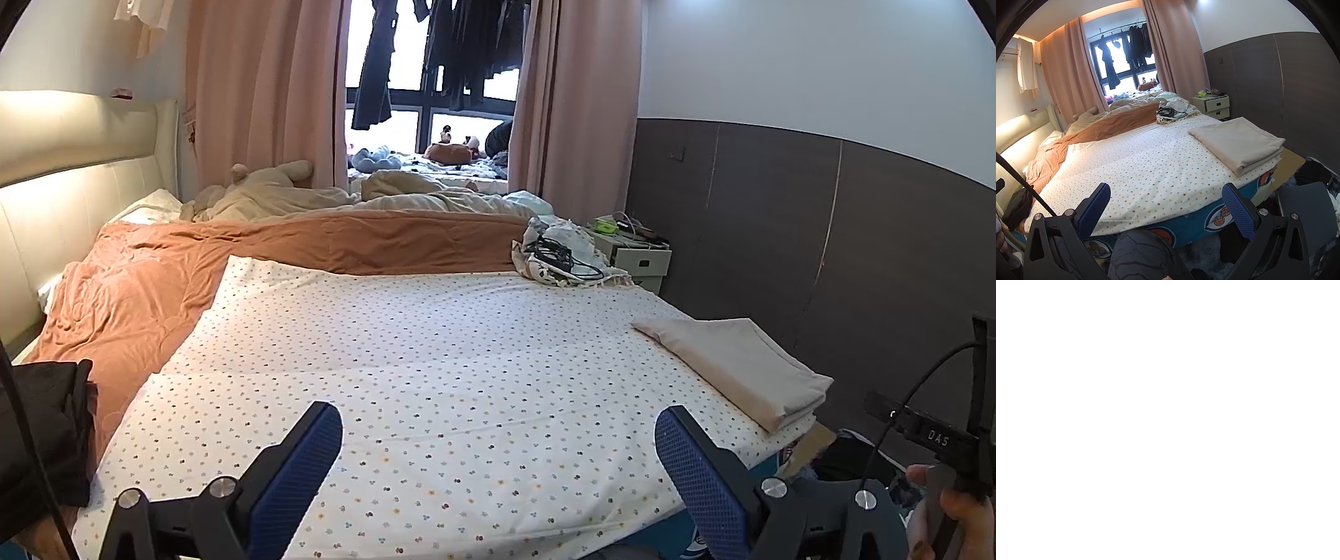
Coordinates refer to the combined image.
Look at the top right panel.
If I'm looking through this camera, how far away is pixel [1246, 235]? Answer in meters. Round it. Approx. 0.07m.
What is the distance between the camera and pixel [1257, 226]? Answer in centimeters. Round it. Approx. 6cm.
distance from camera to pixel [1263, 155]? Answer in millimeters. Approx. 338mm.
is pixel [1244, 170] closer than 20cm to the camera Nope.
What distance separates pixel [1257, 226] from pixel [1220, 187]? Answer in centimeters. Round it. Approx. 28cm.
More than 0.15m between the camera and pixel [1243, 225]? Nope.
